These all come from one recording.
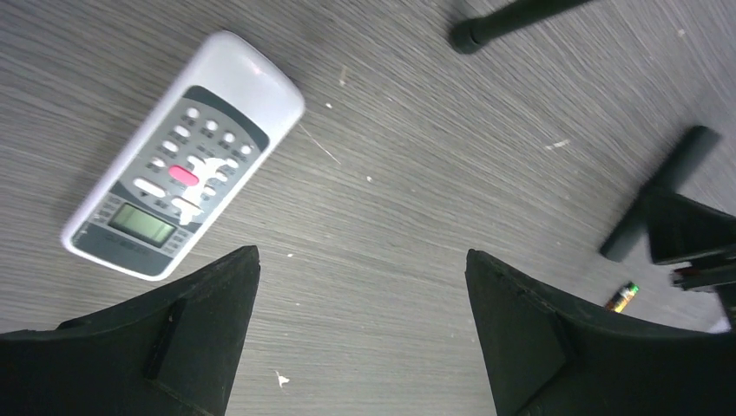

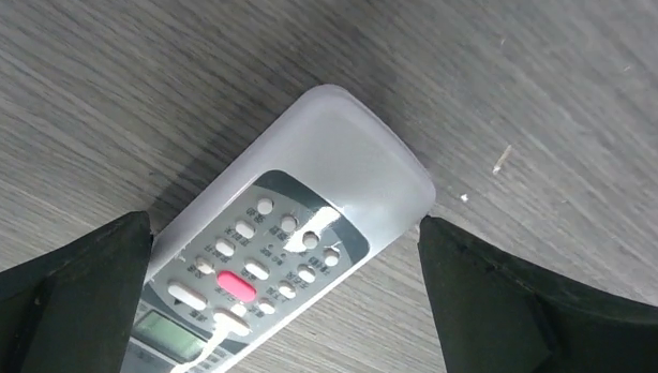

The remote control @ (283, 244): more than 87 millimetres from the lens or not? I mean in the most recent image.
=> Yes.
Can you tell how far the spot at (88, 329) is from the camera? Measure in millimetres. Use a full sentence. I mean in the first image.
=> The spot at (88, 329) has a depth from the camera of 67 millimetres.
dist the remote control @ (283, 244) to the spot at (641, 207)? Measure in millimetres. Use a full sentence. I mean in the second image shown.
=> As the crow flies, the remote control @ (283, 244) to the spot at (641, 207) is 133 millimetres.
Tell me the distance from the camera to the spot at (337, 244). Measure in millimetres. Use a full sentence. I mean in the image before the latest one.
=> The spot at (337, 244) is at a depth of 260 millimetres.
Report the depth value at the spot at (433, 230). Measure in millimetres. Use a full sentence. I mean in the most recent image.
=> The image puts the spot at (433, 230) at a depth of 139 millimetres.
